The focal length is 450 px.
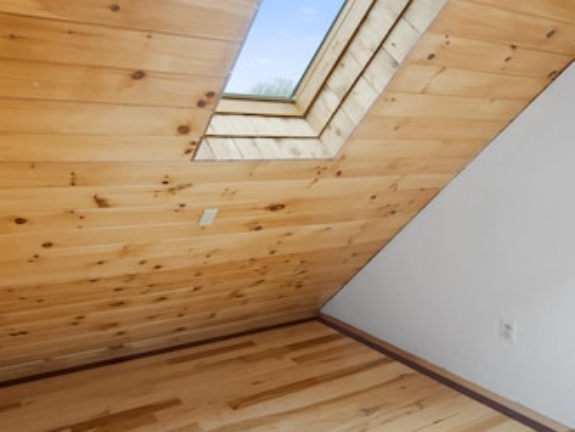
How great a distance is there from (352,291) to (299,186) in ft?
4.81

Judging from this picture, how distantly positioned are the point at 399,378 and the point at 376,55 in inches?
70.0

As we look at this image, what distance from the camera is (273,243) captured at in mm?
2208

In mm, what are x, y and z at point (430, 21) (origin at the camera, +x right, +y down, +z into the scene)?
(383, -546, 1297)

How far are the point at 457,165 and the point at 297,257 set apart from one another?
881 millimetres

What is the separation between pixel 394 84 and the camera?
1.47 m

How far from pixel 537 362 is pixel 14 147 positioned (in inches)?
89.4

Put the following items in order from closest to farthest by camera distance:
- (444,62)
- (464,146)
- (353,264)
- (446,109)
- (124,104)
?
(124,104) → (444,62) → (446,109) → (464,146) → (353,264)

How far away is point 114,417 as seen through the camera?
6.58 ft

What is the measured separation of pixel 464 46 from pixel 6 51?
1.30 m

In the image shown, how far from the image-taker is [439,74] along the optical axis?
1536 mm

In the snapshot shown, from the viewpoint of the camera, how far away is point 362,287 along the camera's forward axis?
303cm

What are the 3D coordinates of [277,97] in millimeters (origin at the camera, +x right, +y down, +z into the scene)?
(-50, -449, 1661)

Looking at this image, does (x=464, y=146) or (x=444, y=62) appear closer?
(x=444, y=62)

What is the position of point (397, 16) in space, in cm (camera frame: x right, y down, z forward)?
(32, -60, 137)

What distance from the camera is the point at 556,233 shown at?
207cm

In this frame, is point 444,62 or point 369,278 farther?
point 369,278

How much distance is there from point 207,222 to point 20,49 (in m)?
1.04

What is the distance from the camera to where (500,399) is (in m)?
2.44

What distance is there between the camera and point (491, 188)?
2243 millimetres

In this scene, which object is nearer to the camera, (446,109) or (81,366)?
(446,109)

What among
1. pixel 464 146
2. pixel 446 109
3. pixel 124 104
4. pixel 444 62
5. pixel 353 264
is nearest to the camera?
pixel 124 104

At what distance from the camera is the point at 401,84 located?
1491 mm
